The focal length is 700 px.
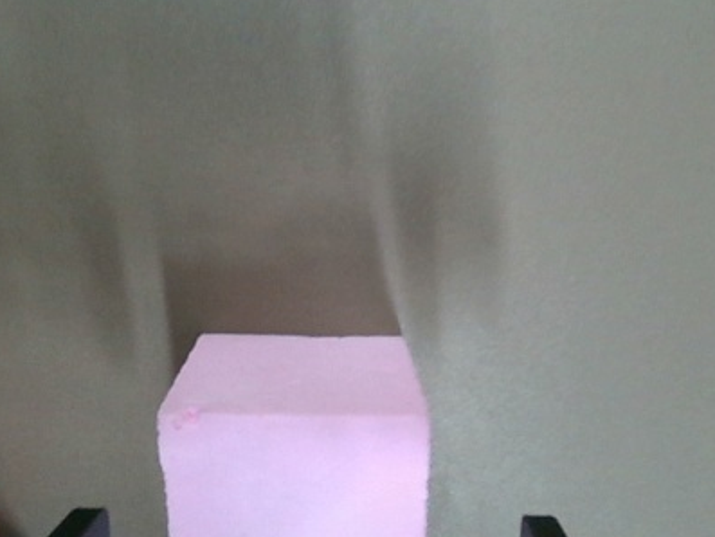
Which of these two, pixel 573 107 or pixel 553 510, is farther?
pixel 553 510

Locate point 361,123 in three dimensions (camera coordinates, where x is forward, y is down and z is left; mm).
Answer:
(204, -42, -1)

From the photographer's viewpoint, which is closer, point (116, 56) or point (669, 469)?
point (116, 56)

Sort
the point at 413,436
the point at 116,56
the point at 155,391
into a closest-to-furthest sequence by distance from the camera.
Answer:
the point at 413,436 → the point at 116,56 → the point at 155,391

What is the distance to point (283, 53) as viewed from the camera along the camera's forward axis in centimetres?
19.9

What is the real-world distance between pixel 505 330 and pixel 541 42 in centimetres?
8.6

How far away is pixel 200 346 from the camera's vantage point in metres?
0.20

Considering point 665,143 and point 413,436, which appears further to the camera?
point 665,143

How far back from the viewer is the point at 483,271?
214 mm

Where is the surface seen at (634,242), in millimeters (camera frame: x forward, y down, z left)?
(214, -8, -85)

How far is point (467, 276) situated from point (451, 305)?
0.01 m

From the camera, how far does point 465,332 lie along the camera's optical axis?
0.22m

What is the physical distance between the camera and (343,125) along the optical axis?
204mm

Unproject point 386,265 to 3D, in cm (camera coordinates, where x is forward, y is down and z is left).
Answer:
(21.3, -0.1, -0.9)

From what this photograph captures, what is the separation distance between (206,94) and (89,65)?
1.31 inches

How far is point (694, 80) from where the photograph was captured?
20.4 cm

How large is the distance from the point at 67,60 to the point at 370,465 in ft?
0.46

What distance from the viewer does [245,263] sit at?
21.1 cm

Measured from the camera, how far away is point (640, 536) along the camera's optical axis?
0.24m

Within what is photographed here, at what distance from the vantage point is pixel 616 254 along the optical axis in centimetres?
21.5

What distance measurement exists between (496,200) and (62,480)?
0.540ft

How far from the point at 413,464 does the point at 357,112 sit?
0.10 m

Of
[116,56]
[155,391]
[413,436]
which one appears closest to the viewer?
[413,436]
